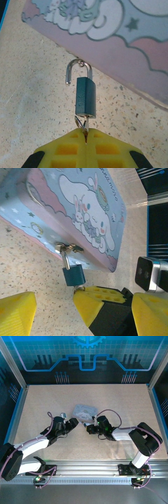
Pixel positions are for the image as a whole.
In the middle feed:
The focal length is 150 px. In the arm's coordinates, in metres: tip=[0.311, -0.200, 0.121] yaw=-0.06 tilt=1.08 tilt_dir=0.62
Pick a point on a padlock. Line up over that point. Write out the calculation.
Padlock: pixel (73, 274)
Going straight down, the gripper lands at: (1, 284)
Gap right in the picture ~ 0.060 m
Gap up in the picture ~ 0.010 m
Picture right, in the arm's axes = (cos(yaw), sin(yaw)) = (cos(-0.06), sin(-0.06)) = (0.998, -0.060)
Picture up, in the arm's axes = (-sin(yaw), cos(yaw)) = (0.060, 0.998)
Move = gap right * picture right + gap up * picture up = 0.060 * (0.998, -0.060) + 0.010 * (0.060, 0.998) = (0.060, 0.006) m
Goal = tip + move = (0.311, -0.200) + (0.060, 0.006) = (0.371, -0.194) m
Length of the move = sqrt(0.060**2 + 0.006**2) = 0.060 m
Lined up to begin with (within 0.02 m)? 0.060 >= 0.02, so no
